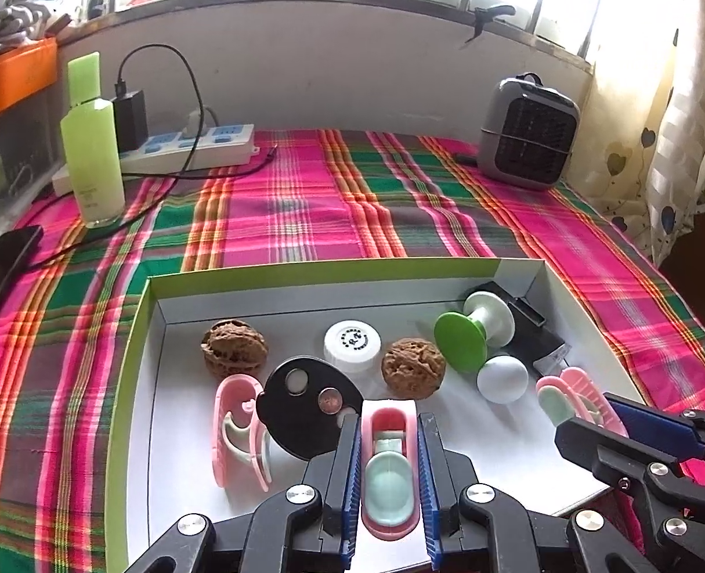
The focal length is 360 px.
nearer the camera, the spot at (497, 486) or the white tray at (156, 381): The spot at (497, 486)
